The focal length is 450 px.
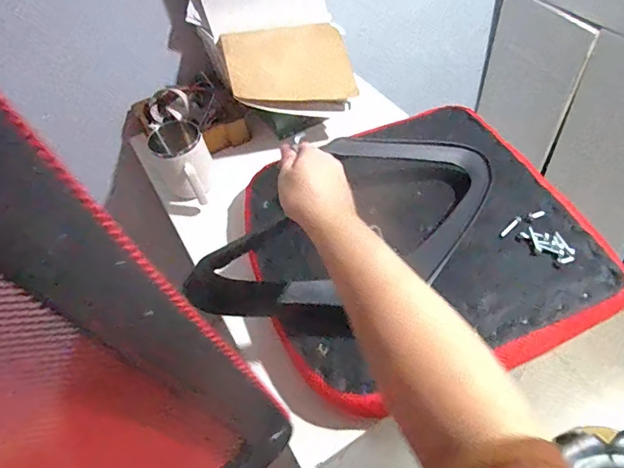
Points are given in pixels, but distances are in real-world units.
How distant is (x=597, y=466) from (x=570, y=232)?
36.9 centimetres

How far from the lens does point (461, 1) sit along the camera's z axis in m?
1.224

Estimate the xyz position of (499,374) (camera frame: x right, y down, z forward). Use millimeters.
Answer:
(122, 92, 283)

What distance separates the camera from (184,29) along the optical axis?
2.915 feet

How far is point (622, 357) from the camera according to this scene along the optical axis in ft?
4.058

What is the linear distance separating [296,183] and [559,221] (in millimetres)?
426

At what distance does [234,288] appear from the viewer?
548 mm

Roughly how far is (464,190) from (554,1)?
2.624 feet

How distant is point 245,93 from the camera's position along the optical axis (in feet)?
2.395

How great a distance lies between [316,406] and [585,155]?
101.1cm

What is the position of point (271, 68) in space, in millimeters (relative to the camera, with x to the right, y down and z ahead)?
(-69, -285, 778)

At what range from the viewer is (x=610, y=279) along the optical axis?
1.793 feet

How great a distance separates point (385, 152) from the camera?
26.87 inches

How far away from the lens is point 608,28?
1.019 m

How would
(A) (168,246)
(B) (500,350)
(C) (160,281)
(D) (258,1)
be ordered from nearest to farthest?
(C) (160,281) < (B) (500,350) < (D) (258,1) < (A) (168,246)

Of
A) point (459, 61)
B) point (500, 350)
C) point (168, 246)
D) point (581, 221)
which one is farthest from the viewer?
point (459, 61)

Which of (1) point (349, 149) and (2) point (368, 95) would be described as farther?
(2) point (368, 95)

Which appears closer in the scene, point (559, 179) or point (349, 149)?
point (349, 149)

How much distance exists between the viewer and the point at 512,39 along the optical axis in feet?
4.035

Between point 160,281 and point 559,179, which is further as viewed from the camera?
point 559,179

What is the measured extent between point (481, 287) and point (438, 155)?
21.8cm

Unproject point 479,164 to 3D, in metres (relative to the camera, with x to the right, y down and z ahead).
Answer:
(0.252, -0.104, 0.652)

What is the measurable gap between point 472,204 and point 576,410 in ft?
3.015
